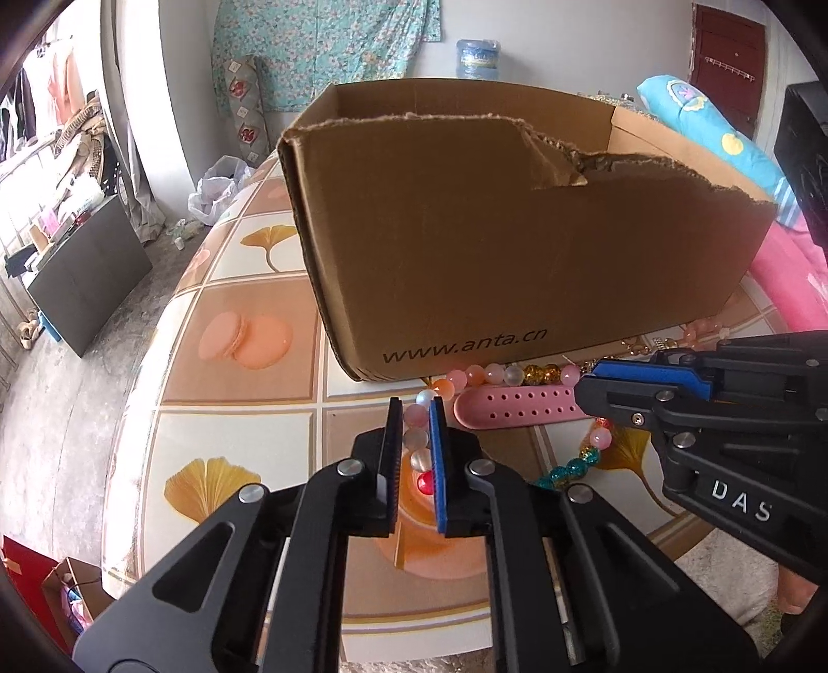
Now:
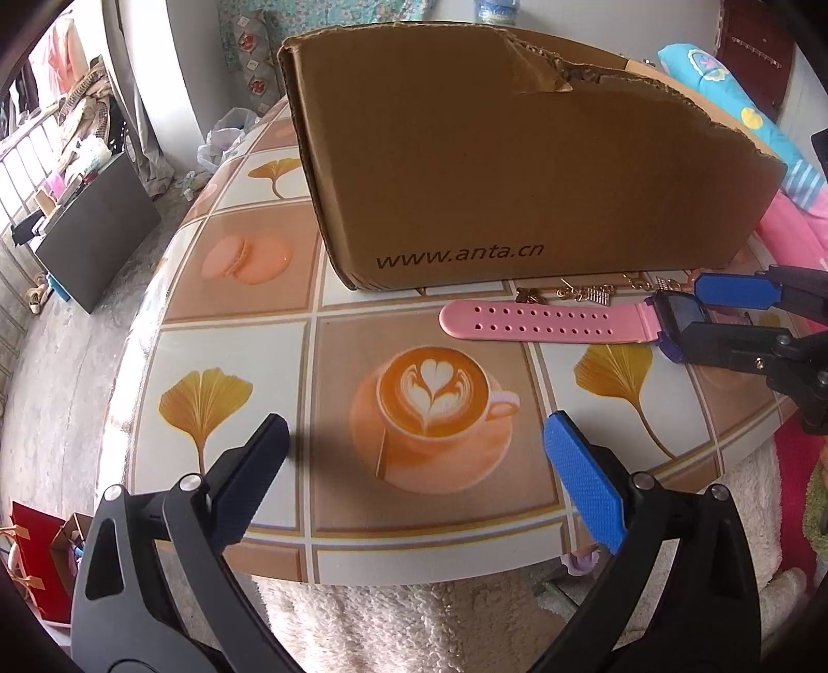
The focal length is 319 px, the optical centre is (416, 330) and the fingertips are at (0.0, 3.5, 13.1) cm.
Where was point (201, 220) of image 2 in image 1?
[195, 290]
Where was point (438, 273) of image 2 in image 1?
[443, 363]
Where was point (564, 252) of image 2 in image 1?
[567, 332]
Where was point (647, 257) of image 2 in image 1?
[646, 322]
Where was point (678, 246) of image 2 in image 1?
[675, 305]
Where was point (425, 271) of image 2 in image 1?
[431, 362]
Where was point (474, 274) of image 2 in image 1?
[479, 360]
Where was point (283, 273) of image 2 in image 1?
[284, 357]
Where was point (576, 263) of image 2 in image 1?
[578, 340]
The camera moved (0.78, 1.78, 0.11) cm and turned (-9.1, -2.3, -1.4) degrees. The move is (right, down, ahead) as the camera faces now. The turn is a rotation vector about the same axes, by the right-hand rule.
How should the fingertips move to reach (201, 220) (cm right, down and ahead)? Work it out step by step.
Same point in image 1: (195, 290)
Lens distortion: too large to triangulate
Depth ≈ 18.6 cm
Right of the camera ≈ -15.9 cm
Down from the camera ≈ -8.2 cm
From the fingertips = (right, down, depth) - fingertips = (-15.9, -8.2, 18.6) - (0.0, 3.5, 13.1) = (-15.9, -11.7, 5.5) cm
Between the fingers? no
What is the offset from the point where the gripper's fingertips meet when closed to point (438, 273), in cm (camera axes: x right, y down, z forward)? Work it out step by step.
Same point in image 1: (443, 363)
Lens distortion: small
Without the rotation = (443, 363) rotated by (9.1, 2.3, 1.4) degrees = (456, 313)
Shift in y = 313 - 273 = 40 px
Pixels from centre = 313 - 330 = -17 px
Depth = (focal length · move down - pixels from centre · move ahead) / shift = (319 · 1.78 - (-17) · 0.11) / 40 = (567.82 - (-1.87)) / 40 = 569.69 / 40 = 14.2 cm
Right of the camera = (x - centre x) · depth / focal length = (438 - 416) · 14.2 / 319 = 1.0 cm
Down from the camera = (y - centre y) · depth / focal length = (273 - 330) · 14.2 / 319 = -2.5 cm
From the fingertips = (right, down, depth) - fingertips = (1.0, -2.5, 14.2) - (0.0, 3.5, 13.1) = (1.0, -6.0, 1.1) cm
Between the fingers? no
